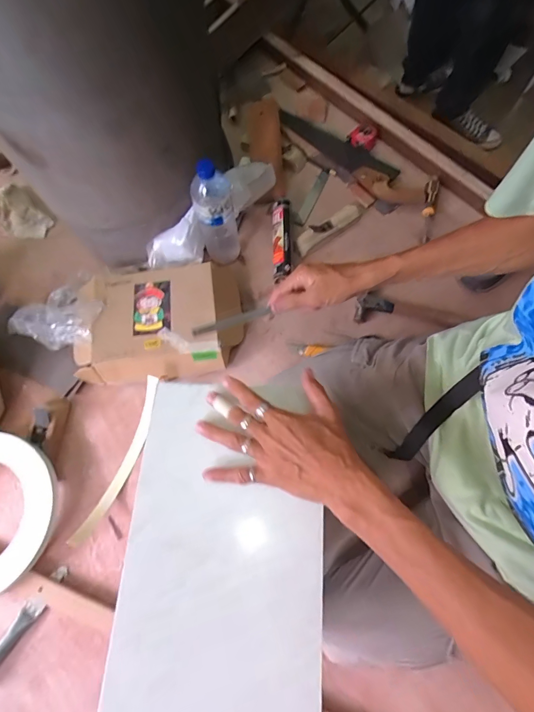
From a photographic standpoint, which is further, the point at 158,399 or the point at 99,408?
the point at 99,408

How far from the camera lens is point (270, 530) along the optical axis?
378 millimetres

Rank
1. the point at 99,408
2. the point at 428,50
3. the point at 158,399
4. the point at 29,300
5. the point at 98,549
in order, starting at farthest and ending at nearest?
the point at 428,50 > the point at 29,300 > the point at 99,408 > the point at 98,549 > the point at 158,399

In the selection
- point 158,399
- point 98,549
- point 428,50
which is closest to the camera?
point 158,399

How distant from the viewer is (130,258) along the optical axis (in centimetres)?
84.3

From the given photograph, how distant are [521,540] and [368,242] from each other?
732mm

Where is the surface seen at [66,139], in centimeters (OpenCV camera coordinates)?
(-31.3, -33.7, 56.3)

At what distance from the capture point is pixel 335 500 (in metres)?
0.340

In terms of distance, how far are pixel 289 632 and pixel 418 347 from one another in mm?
388

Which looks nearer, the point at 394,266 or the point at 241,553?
the point at 241,553

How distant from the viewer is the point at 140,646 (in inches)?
13.61

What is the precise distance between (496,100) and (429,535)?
2063 millimetres

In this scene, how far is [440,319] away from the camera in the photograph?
83.0 centimetres

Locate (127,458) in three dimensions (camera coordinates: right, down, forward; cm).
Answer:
(-28.2, 20.8, 72.9)

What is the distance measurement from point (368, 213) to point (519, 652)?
89.7 cm

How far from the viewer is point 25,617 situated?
2.109 ft

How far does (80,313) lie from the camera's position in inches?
29.60

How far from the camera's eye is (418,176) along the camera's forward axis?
94.4 centimetres

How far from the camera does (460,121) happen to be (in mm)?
1407

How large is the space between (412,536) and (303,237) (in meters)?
0.735

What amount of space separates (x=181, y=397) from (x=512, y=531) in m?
0.412

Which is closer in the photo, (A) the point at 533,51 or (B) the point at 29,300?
(B) the point at 29,300

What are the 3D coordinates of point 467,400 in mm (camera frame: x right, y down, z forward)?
(246, 55, 442)
